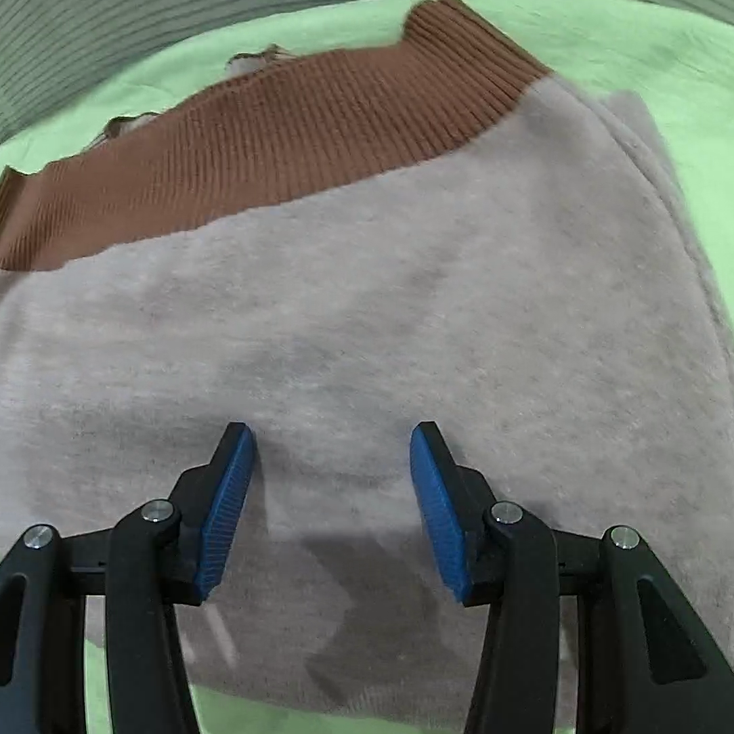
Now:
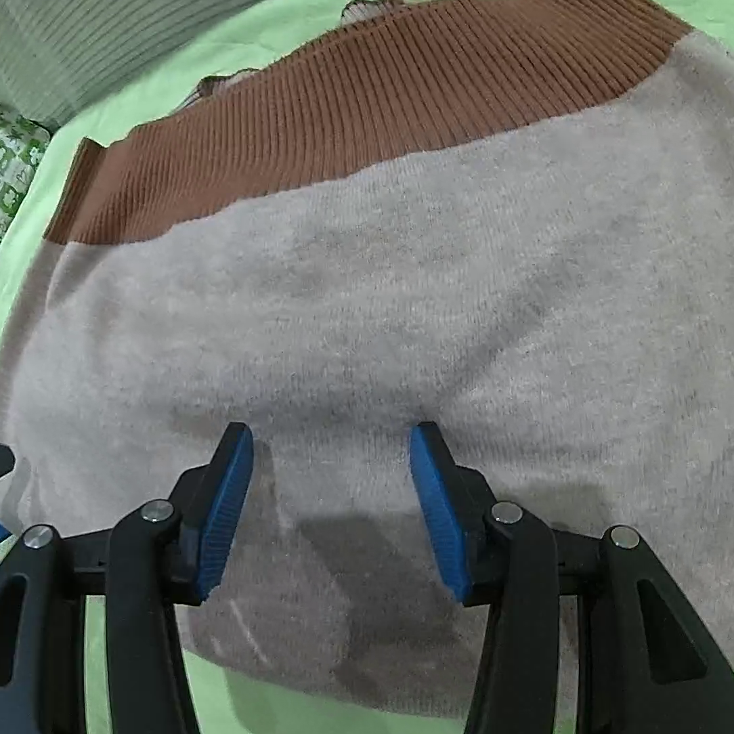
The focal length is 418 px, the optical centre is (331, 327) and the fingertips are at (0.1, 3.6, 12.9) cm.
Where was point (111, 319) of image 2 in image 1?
[18, 340]
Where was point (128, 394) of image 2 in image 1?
[37, 408]
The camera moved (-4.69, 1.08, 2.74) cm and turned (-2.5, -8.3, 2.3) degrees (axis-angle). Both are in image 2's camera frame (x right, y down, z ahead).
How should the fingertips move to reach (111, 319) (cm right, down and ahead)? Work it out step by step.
In image 1: (18, 340)
Lens distortion: too large to triangulate
Estimated depth ≈ 19.4 cm
Right of the camera ≈ -11.3 cm
Down from the camera ≈ -0.4 cm
Offset = (right, down, depth) - fingertips = (-11.3, -0.4, 19.4) - (0.1, 3.6, 12.9) = (-11.4, -4.0, 6.5) cm
Between the fingers? no
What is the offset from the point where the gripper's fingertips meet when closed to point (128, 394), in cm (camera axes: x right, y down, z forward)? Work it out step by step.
In image 1: (37, 408)
Lens distortion: too large to triangulate
Estimated depth ≈ 16.6 cm
Right of the camera ≈ -8.9 cm
Down from the camera ≈ 2.9 cm
Offset = (right, down, depth) - fingertips = (-8.9, 2.9, 16.6) - (0.1, 3.6, 12.9) = (-9.0, -0.7, 3.7) cm
Between the fingers? no
